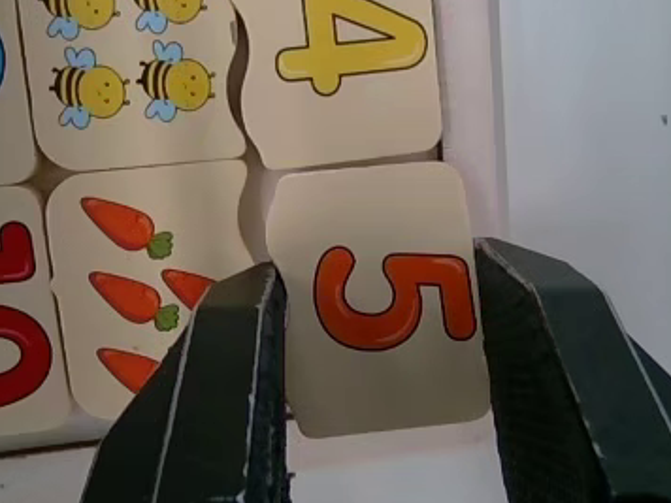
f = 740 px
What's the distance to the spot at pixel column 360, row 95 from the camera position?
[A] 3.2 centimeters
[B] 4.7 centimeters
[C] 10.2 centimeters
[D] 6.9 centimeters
[C]
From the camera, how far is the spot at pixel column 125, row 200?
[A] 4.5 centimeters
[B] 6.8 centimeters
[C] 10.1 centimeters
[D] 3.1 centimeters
[C]
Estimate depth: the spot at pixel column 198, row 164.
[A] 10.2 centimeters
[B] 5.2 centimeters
[A]
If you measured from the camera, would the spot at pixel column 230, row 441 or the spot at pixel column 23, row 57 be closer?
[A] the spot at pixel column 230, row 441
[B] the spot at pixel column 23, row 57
[A]
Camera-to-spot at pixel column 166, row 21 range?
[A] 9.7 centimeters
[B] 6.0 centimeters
[A]
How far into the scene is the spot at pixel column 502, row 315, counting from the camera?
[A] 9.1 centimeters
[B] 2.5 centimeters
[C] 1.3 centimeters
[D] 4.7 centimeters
[A]
